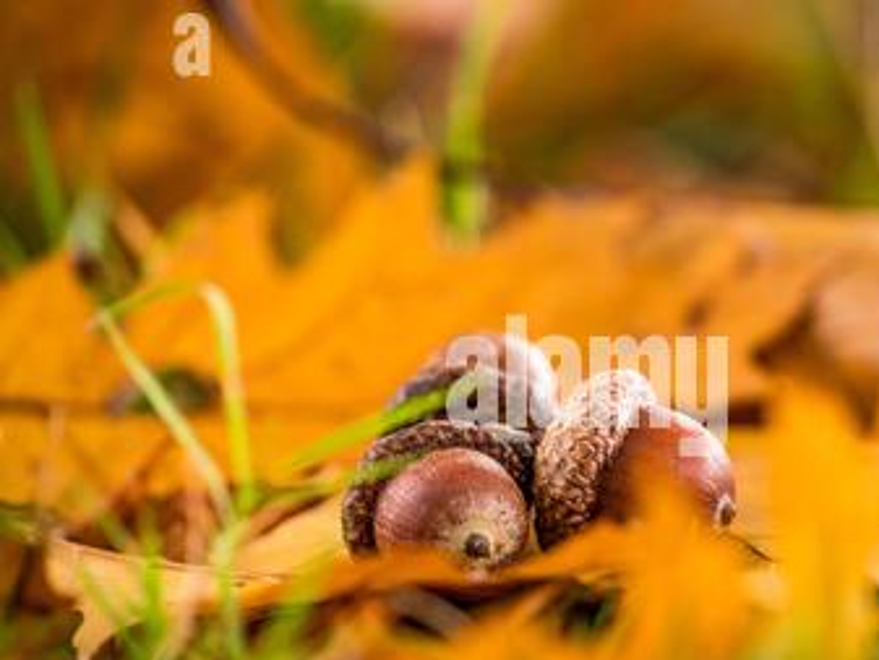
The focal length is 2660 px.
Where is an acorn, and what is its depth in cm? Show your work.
Pixel: (622, 457)
Edge pixels: (536, 465), (723, 450)
Size in pixels = sqrt((723 - 536)**2 + (465 - 450)**2) = 188 px
Actual size ~ 2.1 cm
Depth = focal length * actual size / size in pixels = 2660 * 2.1 / 188 = 29.7 cm
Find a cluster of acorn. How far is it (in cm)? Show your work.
Pixel: (525, 460)
Edge pixels: (348, 491), (708, 434)
Size in pixels = sqrt((708 - 348)**2 + (491 - 434)**2) = 364 px
Actual size ~ 4.0 cm
Depth = focal length * actual size / size in pixels = 2660 * 4.0 / 364 = 29.2 cm
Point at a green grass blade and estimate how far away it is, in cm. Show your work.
Pixel: (168, 413)
Edge pixels: (100, 311), (230, 517)
Size in pixels = sqrt((230 - 100)**2 + (517 - 311)**2) = 244 px
Actual size ~ 3.1 cm
Depth = focal length * actual size / size in pixels = 2660 * 3.1 / 244 = 33.8 cm
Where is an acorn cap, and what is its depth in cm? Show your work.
Pixel: (423, 444)
Edge pixels: (342, 504), (520, 431)
Size in pixels = sqrt((520 - 342)**2 + (504 - 431)**2) = 192 px
Actual size ~ 2.2 cm
Depth = focal length * actual size / size in pixels = 2660 * 2.2 / 192 = 30.5 cm
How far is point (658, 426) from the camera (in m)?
0.295
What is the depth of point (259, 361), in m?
0.368
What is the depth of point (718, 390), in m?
0.372
